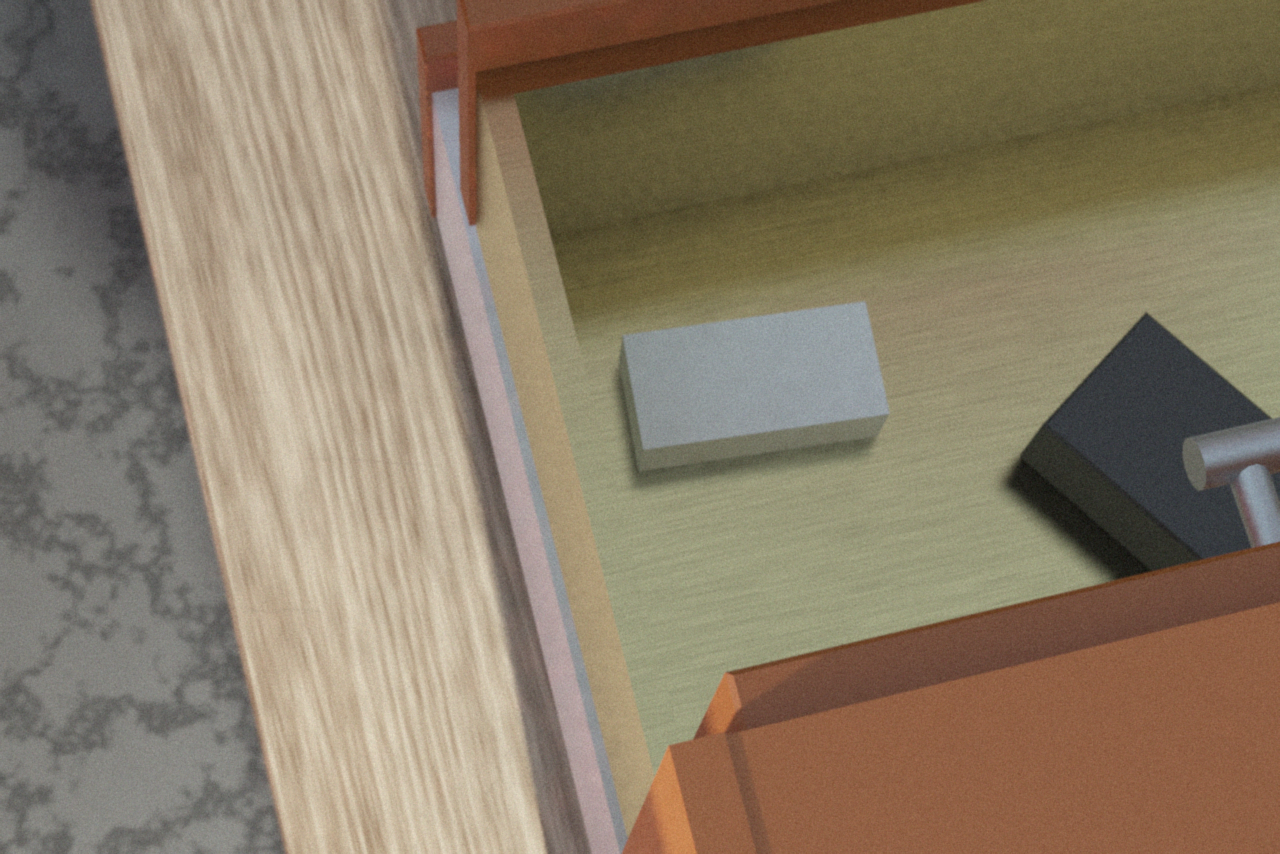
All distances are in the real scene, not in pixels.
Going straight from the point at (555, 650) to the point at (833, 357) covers 5.6 inches.
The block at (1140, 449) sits 24.9 inches from the camera.
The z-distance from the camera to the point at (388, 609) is 30.8 inches.
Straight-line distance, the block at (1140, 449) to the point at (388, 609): 10.9 inches.
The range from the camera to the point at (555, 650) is 28.4 inches.
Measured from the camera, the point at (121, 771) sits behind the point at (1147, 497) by 39.9 inches.
